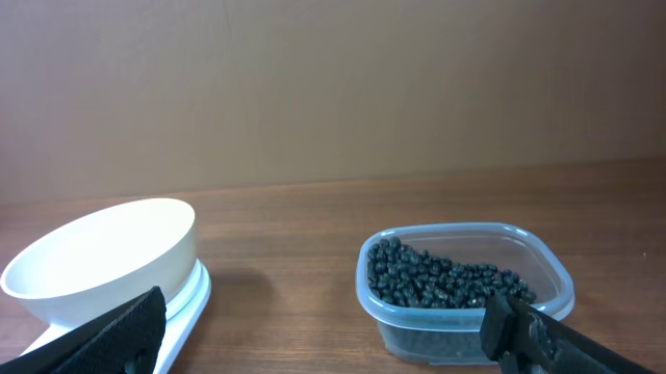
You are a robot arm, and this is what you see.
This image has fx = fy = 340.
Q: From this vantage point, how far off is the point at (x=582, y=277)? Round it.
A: about 0.34 m
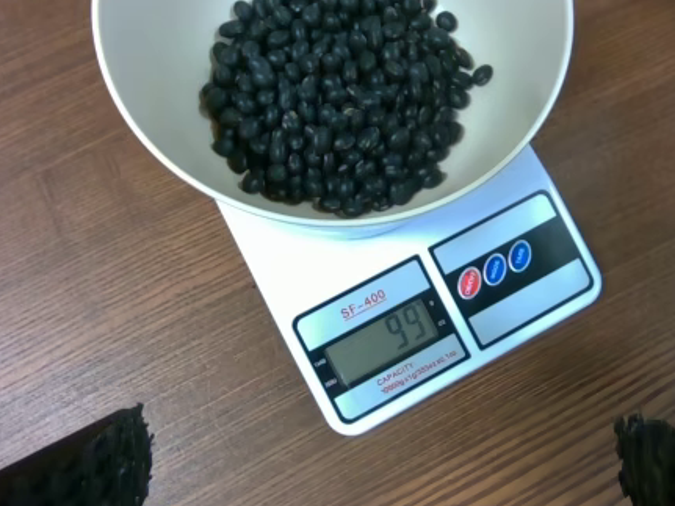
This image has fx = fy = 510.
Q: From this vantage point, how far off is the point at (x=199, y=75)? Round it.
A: about 0.24 m
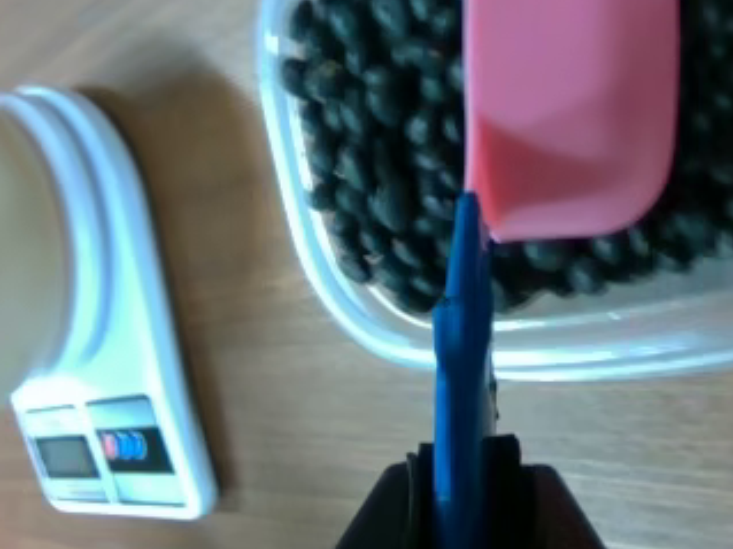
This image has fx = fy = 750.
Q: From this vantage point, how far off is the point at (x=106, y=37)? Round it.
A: about 0.38 m
